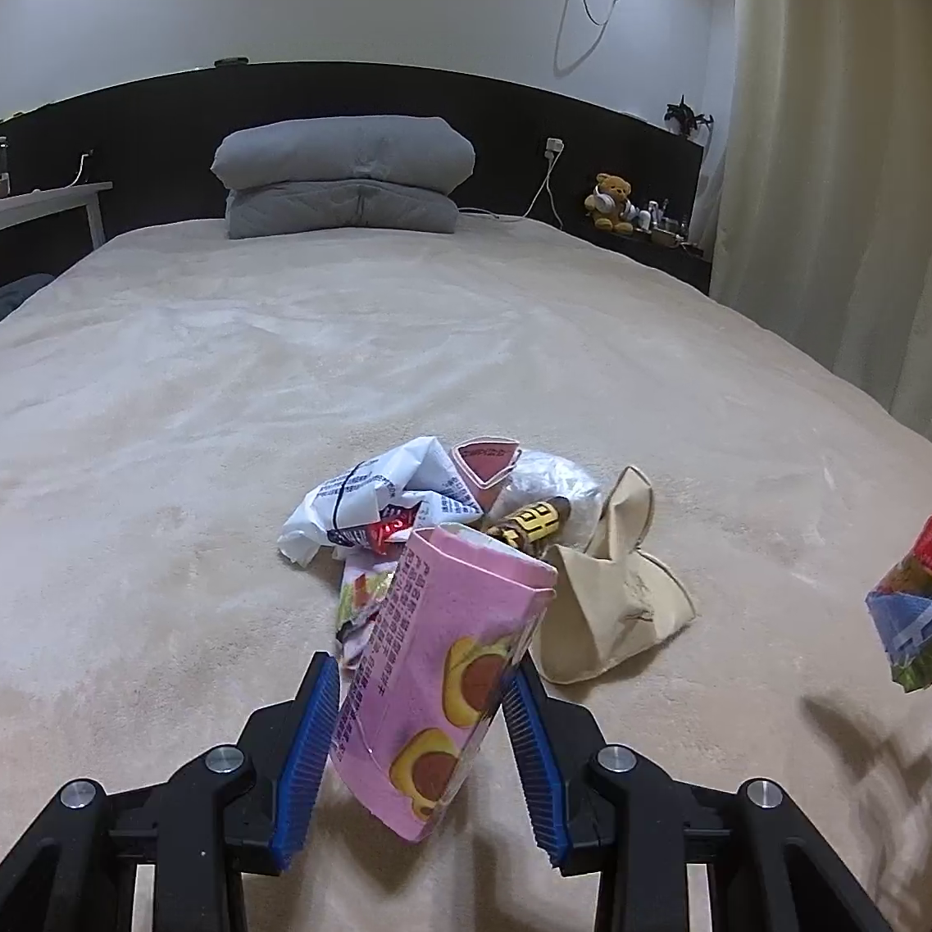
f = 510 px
### Would shoving the teddy bear leftward bring it closer to the middle of the picture?
yes

### Pushing the teddy bear from its left side in the image, would it travel toward the edge or the middle of the photo?
the edge

### Suppose you set the pink snack box near (464, 606) and the teddy bear one over the other. Which one could be fully concealed beneath the other, the teddy bear or the pink snack box near (464, 606)?
the pink snack box

### If a lidar swept both from the same distance, which of the pink snack box near (464, 606) or the teddy bear would it hit with more beams?
the teddy bear

### If an object at the centre and the tan paper bag near (619, 602) were listed from right to left, would the tan paper bag near (619, 602) be listed before or after the centre object?
before

